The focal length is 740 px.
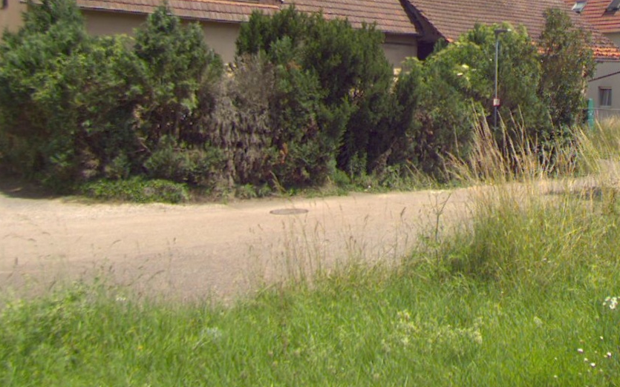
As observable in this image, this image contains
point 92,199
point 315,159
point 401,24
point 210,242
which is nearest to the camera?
point 210,242

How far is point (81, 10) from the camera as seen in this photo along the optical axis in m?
23.0

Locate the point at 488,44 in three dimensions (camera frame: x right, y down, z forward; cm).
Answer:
(600, -479, 2402)

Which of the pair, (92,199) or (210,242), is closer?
(210,242)

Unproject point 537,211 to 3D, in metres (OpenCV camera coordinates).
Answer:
(2.23, 0.19, 7.06)

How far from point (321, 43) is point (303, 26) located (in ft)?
2.75

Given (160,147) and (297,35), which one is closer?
(160,147)

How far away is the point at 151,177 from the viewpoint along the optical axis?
1620 centimetres

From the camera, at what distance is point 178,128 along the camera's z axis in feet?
56.5

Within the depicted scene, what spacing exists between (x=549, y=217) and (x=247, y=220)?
786 centimetres

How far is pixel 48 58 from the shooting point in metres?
17.1

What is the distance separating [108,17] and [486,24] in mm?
12867

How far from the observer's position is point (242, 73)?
17.4 m

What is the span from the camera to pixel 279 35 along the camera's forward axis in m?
17.8

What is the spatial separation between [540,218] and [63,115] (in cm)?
1205

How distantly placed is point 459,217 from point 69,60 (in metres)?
11.7

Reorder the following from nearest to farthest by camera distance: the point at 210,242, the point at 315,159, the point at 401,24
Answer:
the point at 210,242 < the point at 315,159 < the point at 401,24

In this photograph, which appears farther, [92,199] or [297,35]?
[297,35]

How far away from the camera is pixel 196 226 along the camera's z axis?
13569mm

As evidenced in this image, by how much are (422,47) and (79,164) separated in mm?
16377

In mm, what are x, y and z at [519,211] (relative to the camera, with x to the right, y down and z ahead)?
(1806, 165, 6223)

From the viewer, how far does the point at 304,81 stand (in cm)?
1670

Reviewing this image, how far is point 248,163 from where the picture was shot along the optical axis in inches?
663
